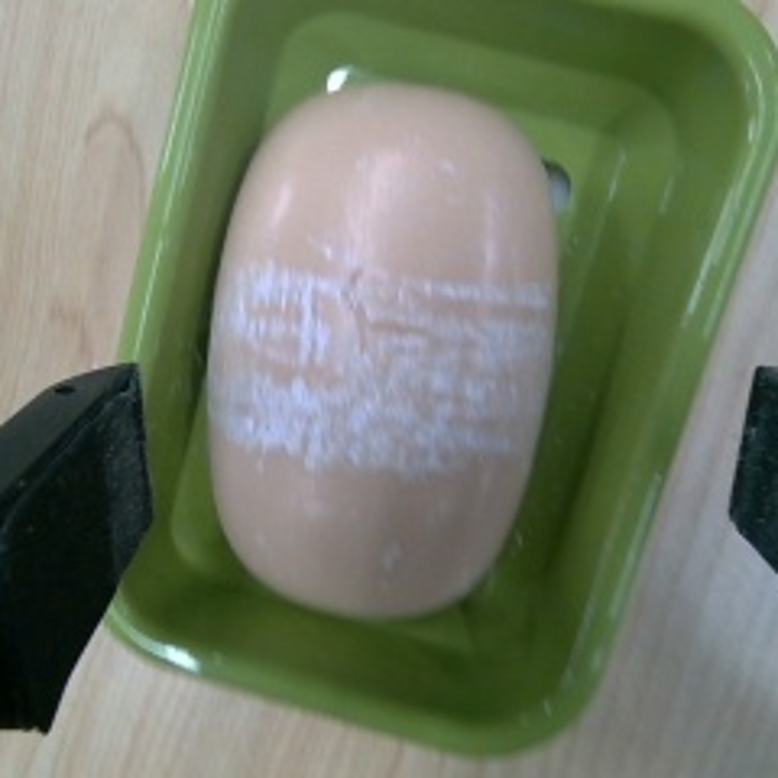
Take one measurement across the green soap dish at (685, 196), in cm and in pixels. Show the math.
Real size: about 8.8 cm
Opposite edges: (137, 274), (691, 398)
Size in pixels = sqrt((691 - 137)^2 + (398 - 274)^2) = 568 px
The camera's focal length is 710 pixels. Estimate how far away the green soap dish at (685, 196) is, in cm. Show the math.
Distance = focal length * real size / size in pixels = 710 * 8.8 / 568 = 11.0 cm
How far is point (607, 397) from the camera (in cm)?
12.2
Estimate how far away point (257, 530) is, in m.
0.114
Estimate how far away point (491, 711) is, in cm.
11.8
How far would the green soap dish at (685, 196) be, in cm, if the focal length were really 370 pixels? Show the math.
Distance = focal length * real size / size in pixels = 370 * 8.8 / 568 = 5.7 cm
